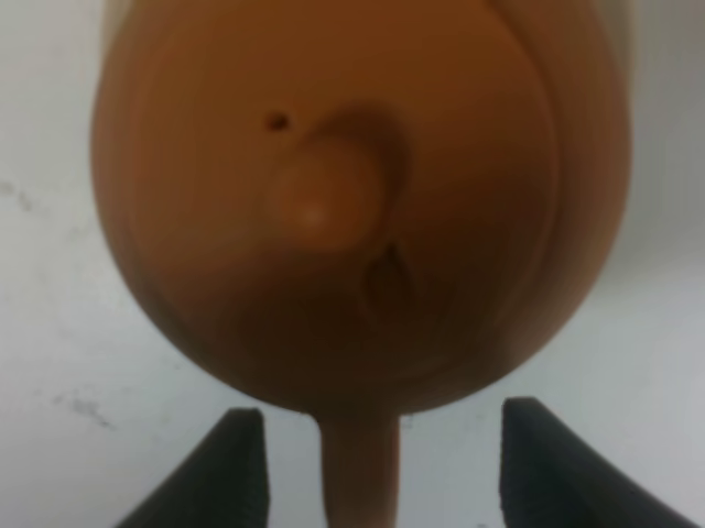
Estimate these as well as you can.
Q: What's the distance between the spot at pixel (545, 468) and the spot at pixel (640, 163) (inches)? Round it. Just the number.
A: 3
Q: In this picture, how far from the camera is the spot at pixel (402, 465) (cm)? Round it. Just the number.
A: 18
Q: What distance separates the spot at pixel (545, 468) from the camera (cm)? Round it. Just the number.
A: 10
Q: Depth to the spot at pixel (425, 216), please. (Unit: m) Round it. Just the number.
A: 0.09
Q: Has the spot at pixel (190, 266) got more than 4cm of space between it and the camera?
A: yes
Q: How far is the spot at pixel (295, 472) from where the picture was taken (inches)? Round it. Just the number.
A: 7
